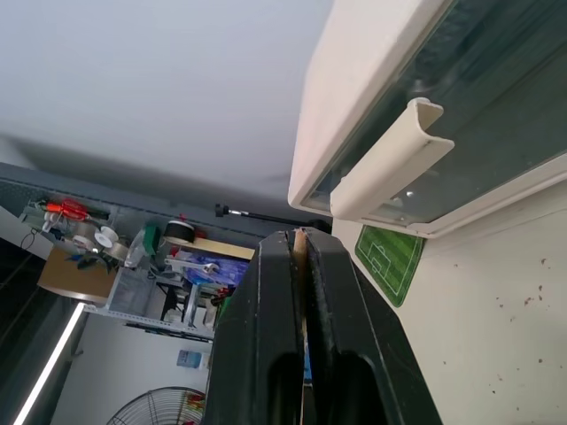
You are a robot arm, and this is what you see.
[INFO] more distant: the spot at x=367, y=322 or the spot at x=405, y=221: spot at x=405, y=221
[INFO] the spot at x=533, y=159 depth estimate (cm): 24.6
[INFO] spatial distance the spot at x=351, y=131 to the spot at x=537, y=231 (cm): 18.8
[INFO] the spot at x=537, y=231 depth value (cm): 29.0
[INFO] the spot at x=351, y=131 z distance from camera (cm): 24.3
[INFO] camera-to-spot at x=410, y=23 distance (cm): 16.9
[INFO] distance from camera to the spot at x=466, y=274 (cm): 36.9
